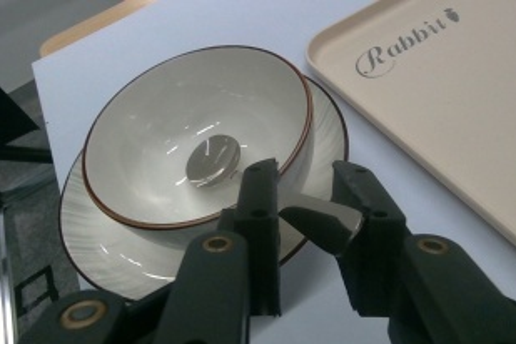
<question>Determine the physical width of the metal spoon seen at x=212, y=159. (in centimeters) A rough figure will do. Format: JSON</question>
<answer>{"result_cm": 4}</answer>
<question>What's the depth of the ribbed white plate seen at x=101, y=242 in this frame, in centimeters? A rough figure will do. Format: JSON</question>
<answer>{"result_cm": 21}</answer>
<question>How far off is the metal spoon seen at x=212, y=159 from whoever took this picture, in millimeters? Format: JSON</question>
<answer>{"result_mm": 213}</answer>
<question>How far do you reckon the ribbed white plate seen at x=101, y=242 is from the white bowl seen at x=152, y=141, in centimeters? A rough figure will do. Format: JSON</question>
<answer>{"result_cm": 7}</answer>
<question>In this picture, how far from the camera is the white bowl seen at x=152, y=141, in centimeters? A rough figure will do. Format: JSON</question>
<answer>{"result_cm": 21}</answer>
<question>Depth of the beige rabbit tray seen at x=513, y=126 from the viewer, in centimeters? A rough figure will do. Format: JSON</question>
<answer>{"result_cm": 22}</answer>
